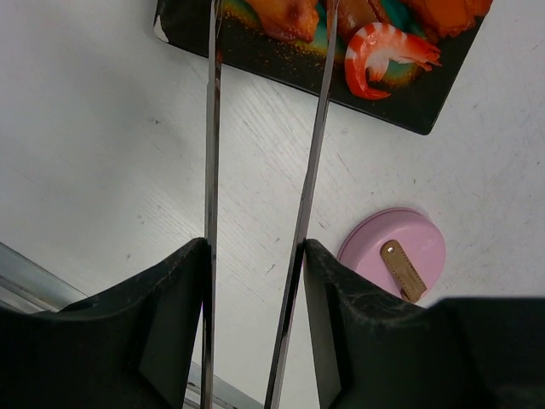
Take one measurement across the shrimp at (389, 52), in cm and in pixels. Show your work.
Actual size: about 5.2 cm
Endpoints: (346, 79), (416, 37)
Apparent size = sqrt((416 - 346)^2 + (79 - 37)^2) = 82 px
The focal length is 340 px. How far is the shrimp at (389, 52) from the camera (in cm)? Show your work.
Distance = focal length * actual size / apparent size = 340 * 5.2 / 82 = 21.6 cm
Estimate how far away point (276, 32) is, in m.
0.20
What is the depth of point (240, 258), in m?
0.28
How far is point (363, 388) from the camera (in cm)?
6.4
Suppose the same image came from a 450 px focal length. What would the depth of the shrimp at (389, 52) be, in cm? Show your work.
Distance = focal length * actual size / apparent size = 450 * 5.2 / 82 = 28.5 cm
